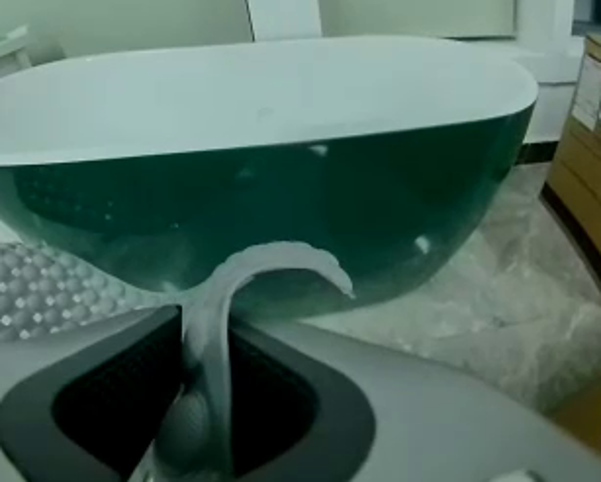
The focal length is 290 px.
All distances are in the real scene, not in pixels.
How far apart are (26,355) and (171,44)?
3.510 feet

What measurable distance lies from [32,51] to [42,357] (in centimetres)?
135.6

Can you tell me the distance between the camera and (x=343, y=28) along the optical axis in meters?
0.809

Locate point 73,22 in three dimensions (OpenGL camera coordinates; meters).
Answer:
(-0.772, 0.764, -0.646)

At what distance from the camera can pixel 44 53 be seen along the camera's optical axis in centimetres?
69.3

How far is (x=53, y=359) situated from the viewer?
60mm

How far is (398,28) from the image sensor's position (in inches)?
32.50

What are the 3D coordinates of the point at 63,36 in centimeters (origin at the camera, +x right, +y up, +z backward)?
(-83.4, 73.3, -66.8)

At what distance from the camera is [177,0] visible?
68.8cm

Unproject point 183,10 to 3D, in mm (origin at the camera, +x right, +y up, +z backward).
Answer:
(-341, 742, -715)

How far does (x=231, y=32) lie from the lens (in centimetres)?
79.6

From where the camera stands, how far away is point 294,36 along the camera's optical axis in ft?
2.369

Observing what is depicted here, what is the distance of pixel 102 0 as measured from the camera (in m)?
0.624

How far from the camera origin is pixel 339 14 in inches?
30.50
